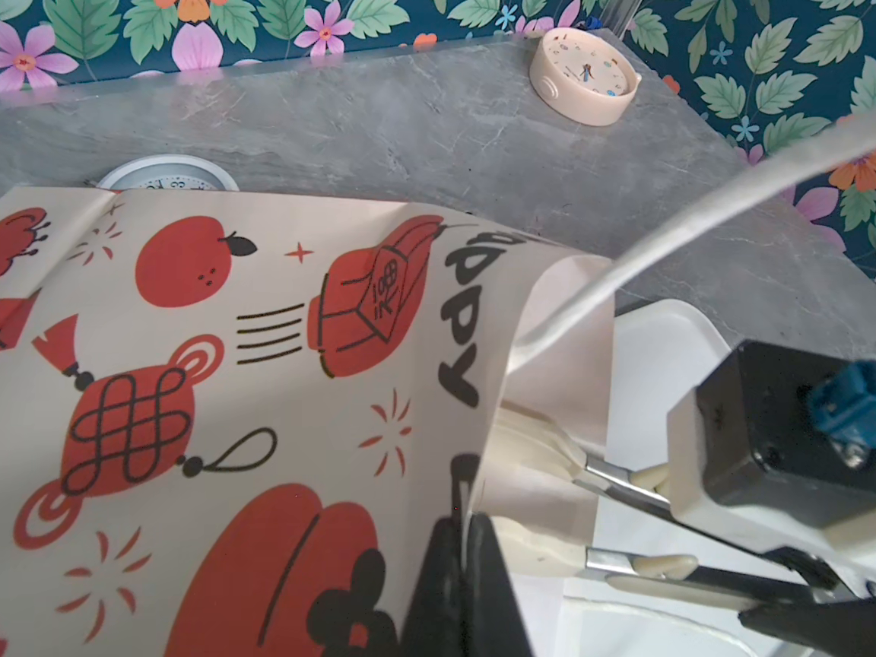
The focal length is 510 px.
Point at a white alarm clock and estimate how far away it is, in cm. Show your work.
Pixel: (585, 80)
Opposite edges: (535, 53), (631, 101)
Apparent size = √((631 − 535)² + (101 − 53)²) = 107 px
Actual size ≈ 11.9 cm
Distance from the camera = focal length × actual size / apparent size = 510 × 11.9 / 107 = 56.7 cm
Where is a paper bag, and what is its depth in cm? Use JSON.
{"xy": [109, 463], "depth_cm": 17.8}
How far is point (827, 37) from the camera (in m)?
0.602
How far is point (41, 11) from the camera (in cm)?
36.9
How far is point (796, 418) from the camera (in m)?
0.122
